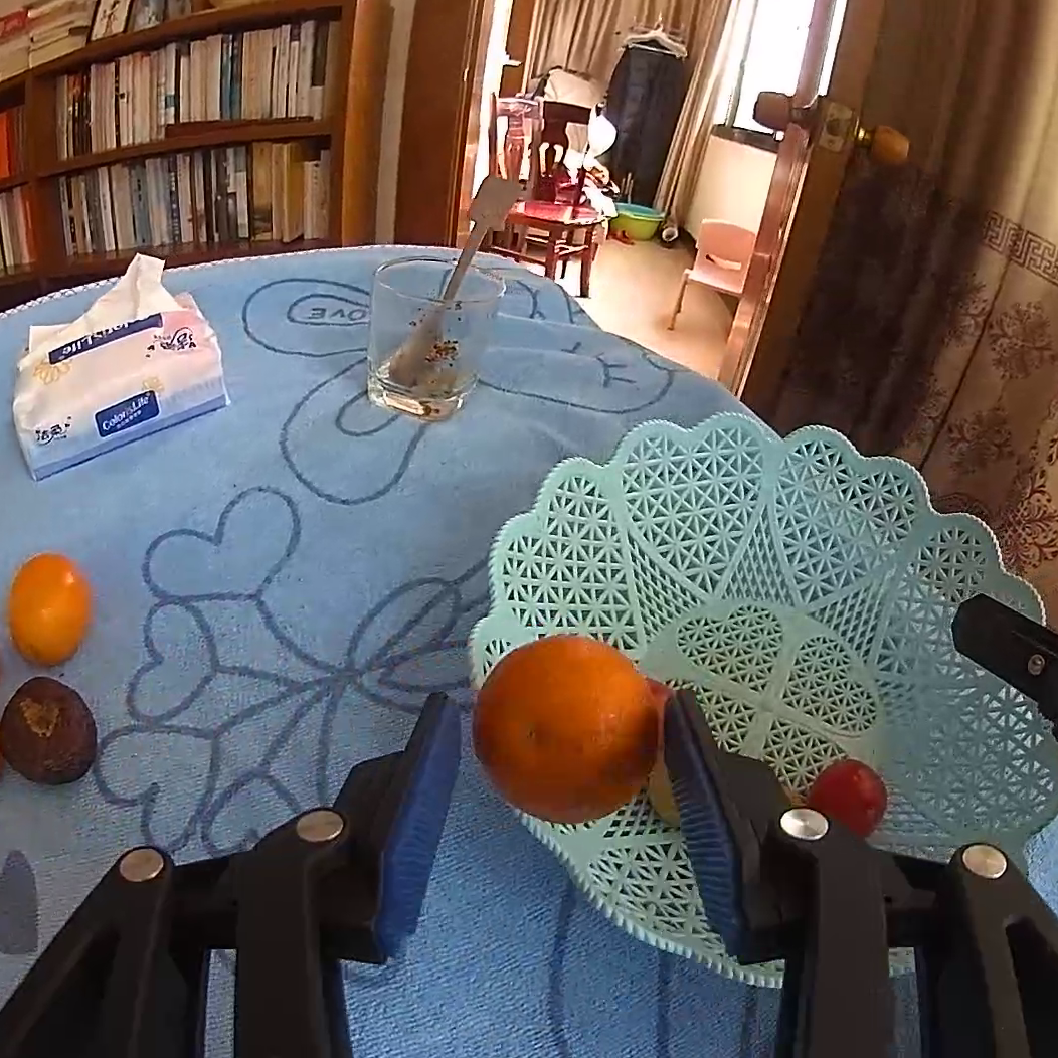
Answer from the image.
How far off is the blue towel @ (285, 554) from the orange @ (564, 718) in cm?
Best guess: 18.2 centimetres.

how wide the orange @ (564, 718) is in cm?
I'd put it at 3.6 centimetres.

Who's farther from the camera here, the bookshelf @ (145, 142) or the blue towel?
The bookshelf is farther.

